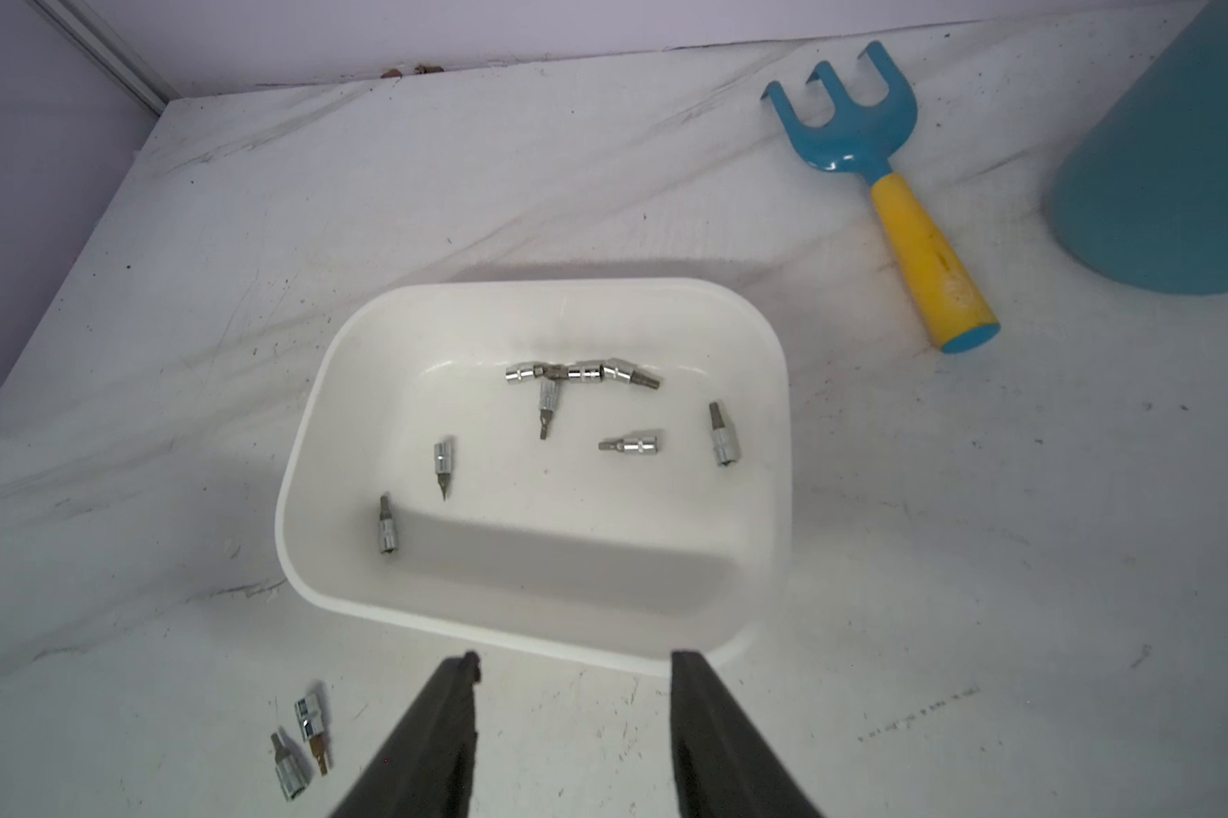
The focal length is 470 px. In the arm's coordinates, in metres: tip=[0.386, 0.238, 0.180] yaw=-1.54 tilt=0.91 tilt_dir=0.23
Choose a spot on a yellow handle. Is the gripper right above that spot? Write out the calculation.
Yellow handle: pixel (956, 313)
Going straight down, the gripper lands at: (633, 660)
Gap right in the image ≈ 0.163 m
Gap up in the image ≈ 0.145 m
Image right, in the arm's axes = (cos(yaw), sin(yaw)) = (cos(-1.54), sin(-1.54)) = (0.031, -1.000)
Image up, in the arm's axes = (-sin(yaw), cos(yaw)) = (1.000, 0.031)
Move = gap right * image right + gap up * image up = 0.163 * (0.031, -1.000) + 0.145 * (1.000, 0.031) = (0.150, -0.159) m
Target = tip + move = (0.386, 0.238) + (0.150, -0.159) = (0.536, 0.079) m
Distance to move = sqrt(0.150^2 + (-0.159)^2) = 0.219 m
Lined up (within 0.02 m)? 0.219 >= 0.02, so no
